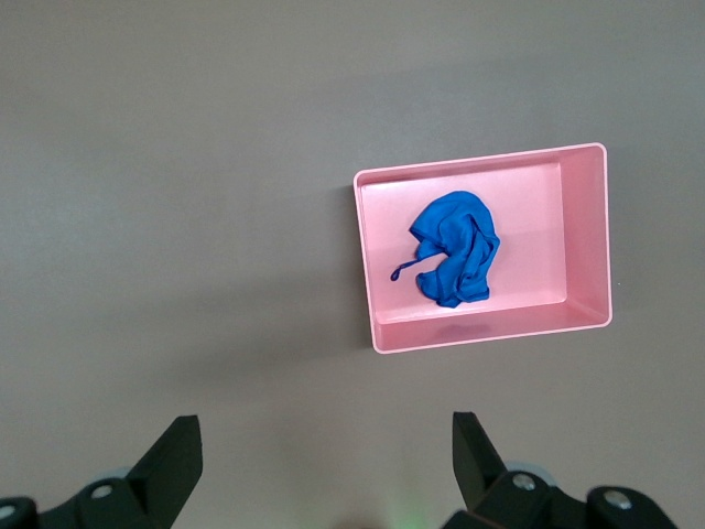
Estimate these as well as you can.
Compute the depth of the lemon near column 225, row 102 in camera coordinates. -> There isn't a lemon in this view.
Find a pink bin. Give the pixel, then the depth in cm. -> column 366, row 265, 57.7 centimeters
Give the depth of pixel column 444, row 81 relative to the camera. -> About 61.6 centimeters from the camera.
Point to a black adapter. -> I don't see any black adapter in this image.
